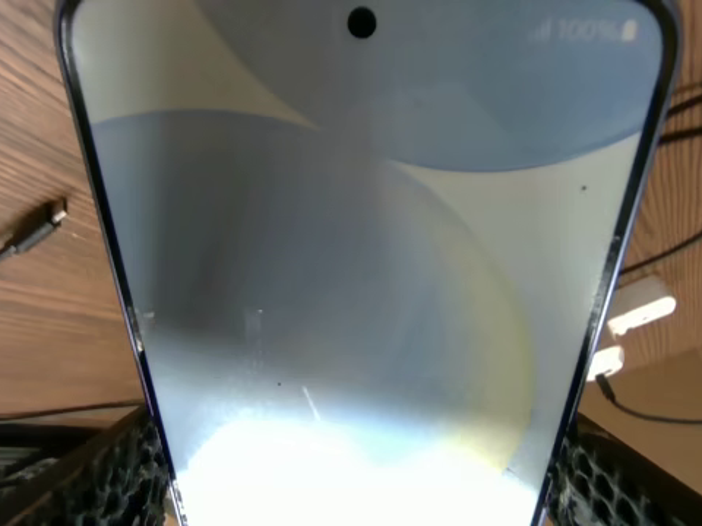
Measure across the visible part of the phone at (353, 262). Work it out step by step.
Physical size ≈ 7.6 cm
Edge pixels: (111, 262), (620, 262)
Size in the image = 620 − 111 = 509 px
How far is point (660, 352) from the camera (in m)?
0.683
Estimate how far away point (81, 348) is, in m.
0.300
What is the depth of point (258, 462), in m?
0.088
